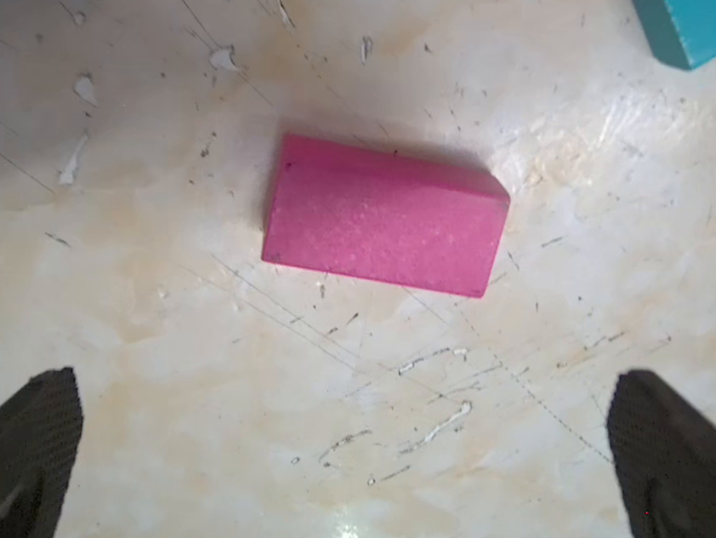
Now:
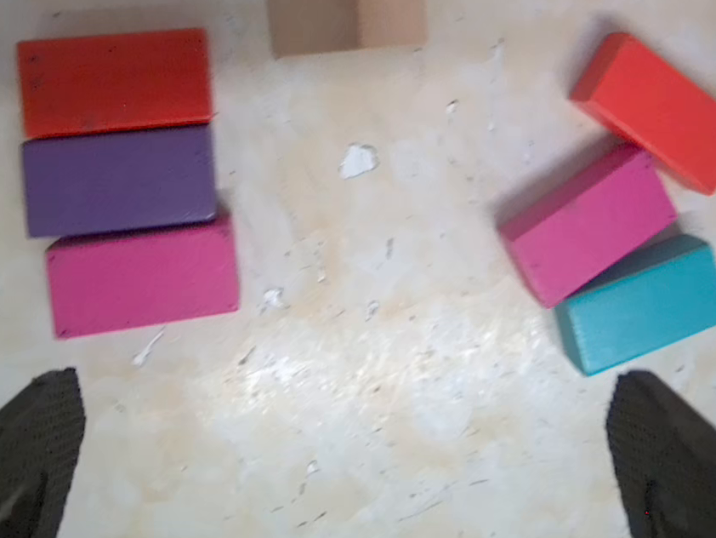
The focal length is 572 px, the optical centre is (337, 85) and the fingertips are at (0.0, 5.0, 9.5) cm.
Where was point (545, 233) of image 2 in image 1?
out of view
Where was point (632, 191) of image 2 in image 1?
out of view
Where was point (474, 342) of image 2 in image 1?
[520, 64]
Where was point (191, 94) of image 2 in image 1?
out of view
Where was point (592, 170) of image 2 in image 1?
out of view
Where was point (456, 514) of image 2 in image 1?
[528, 284]
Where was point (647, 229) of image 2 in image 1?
out of view
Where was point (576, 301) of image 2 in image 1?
out of view
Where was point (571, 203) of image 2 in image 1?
out of view
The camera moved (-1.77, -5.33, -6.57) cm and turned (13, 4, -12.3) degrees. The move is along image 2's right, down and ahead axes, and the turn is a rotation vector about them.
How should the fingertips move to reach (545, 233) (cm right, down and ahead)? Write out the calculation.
Match in image 1: out of view, so can't triangulate
Depth ≈ 20.7 cm
Right of the camera ≈ 7.5 cm
Down from the camera ≈ 5.0 cm
Offset = (right, down, depth) − fingertips = (7.5, 5.0, 20.7) − (0.0, 5.0, 9.5) = (7.5, 0.0, 11.2) cm
Between the fingers? no
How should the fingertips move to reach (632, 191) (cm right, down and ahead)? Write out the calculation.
Match in image 1: out of view, so can't triangulate
Depth ≈ 21.0 cm
Right of the camera ≈ 10.8 cm
Down from the camera ≈ 3.6 cm
Offset = (right, down, depth) − fingertips = (10.8, 3.6, 21.0) − (0.0, 5.0, 9.5) = (10.8, -1.4, 11.5) cm
Between the fingers? no
